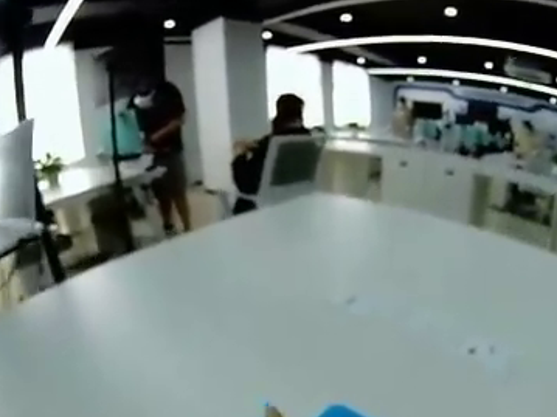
relative depth the surface at x=137, y=13 wrt the surface at x=311, y=250: 2.48 metres
farther item, the surface at x=374, y=120 vs the surface at x=314, y=137: the surface at x=374, y=120
camera depth of the surface at x=354, y=127: 5.17 metres
Euclidean the surface at x=137, y=13–the surface at x=354, y=127: 3.62 metres
the surface at x=408, y=289 z distance from camera: 0.51 metres
the surface at x=408, y=289 to the surface at x=314, y=137 straight line: 1.35 metres
dist the surface at x=202, y=148 to the surface at x=311, y=250: 3.62 metres
